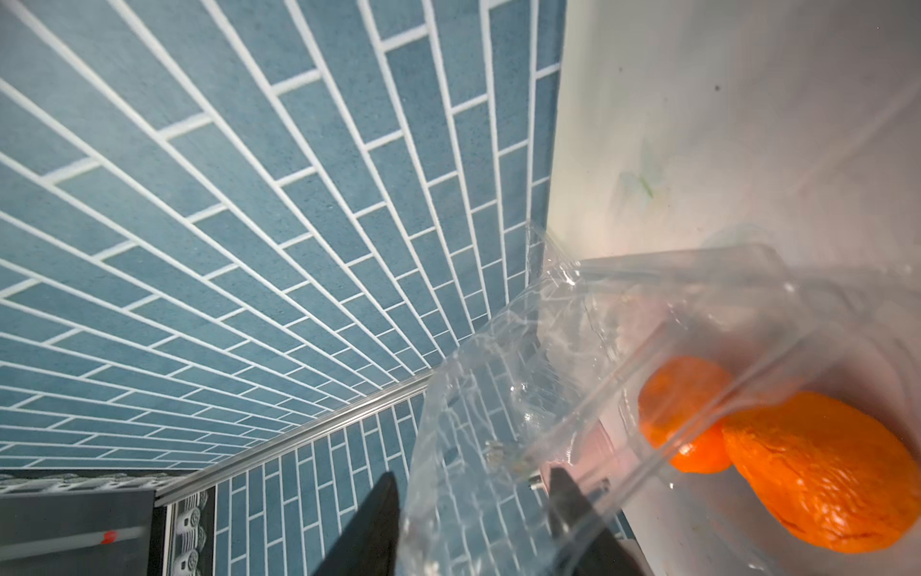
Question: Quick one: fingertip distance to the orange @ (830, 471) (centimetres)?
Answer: 13.1 cm

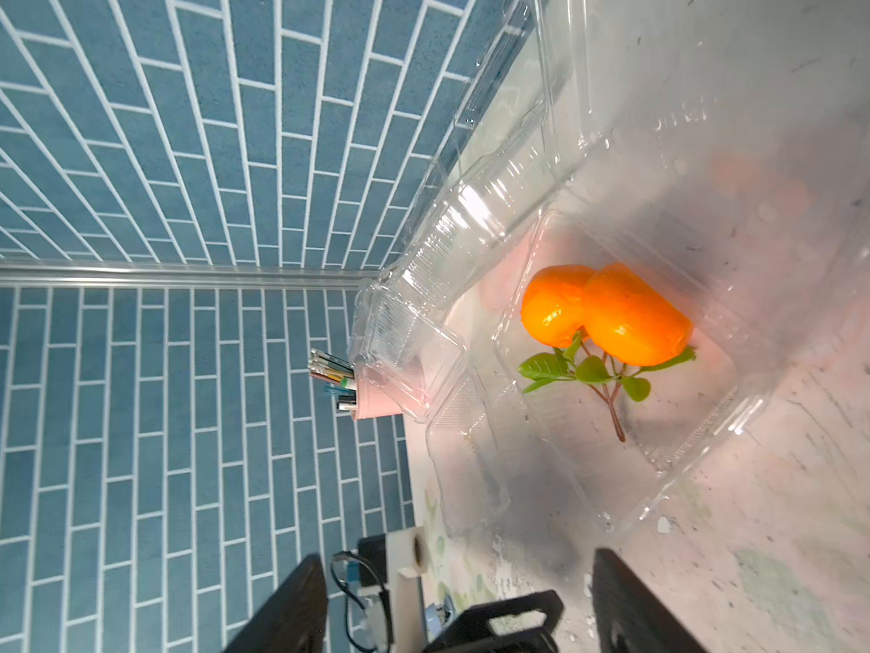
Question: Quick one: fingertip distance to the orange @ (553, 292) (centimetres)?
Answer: 18.8 cm

